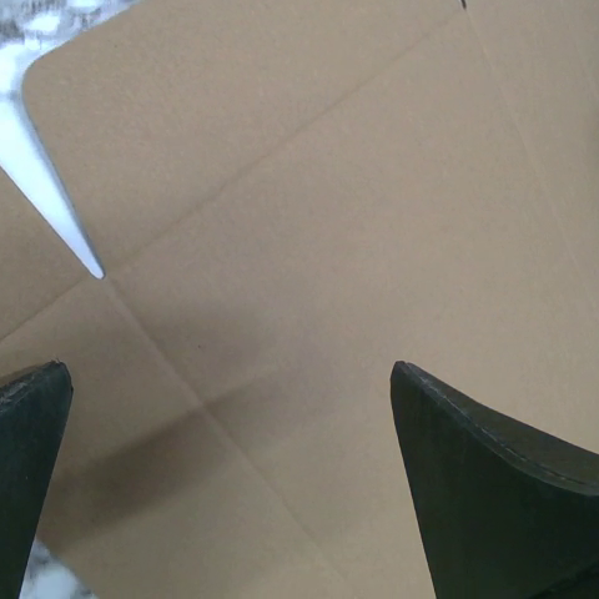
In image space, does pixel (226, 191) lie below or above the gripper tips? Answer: above
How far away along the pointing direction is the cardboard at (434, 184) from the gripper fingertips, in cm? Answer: 9.2
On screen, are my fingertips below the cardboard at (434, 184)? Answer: yes
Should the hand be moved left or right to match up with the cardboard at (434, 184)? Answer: right
